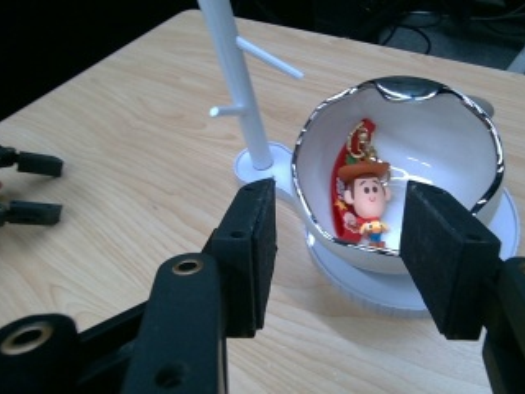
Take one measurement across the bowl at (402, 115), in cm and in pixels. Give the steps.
Actual size: about 12.8 cm
Opposite edges: (303, 218), (492, 123)
Apparent size = sqrt((492 - 303)^2 + (218 - 123)^2) = 212 px
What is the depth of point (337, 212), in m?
0.272
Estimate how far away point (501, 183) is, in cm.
20.2
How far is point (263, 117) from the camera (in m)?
0.420
